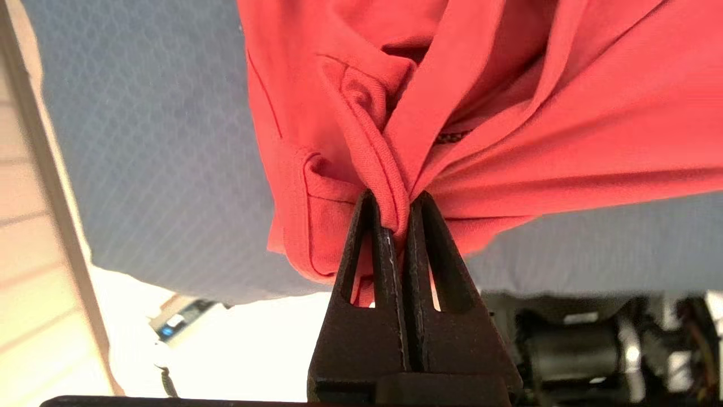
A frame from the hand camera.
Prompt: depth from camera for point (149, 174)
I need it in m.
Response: Looks like 0.188 m.

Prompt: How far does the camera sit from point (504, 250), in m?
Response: Depth: 0.185 m.

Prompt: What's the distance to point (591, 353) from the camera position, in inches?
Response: Around 21.3 in.

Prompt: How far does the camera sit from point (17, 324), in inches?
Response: Roughly 32.6 in from the viewpoint.

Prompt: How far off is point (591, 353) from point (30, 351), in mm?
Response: ~1152 mm

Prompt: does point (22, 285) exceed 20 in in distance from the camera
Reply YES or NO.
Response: YES.

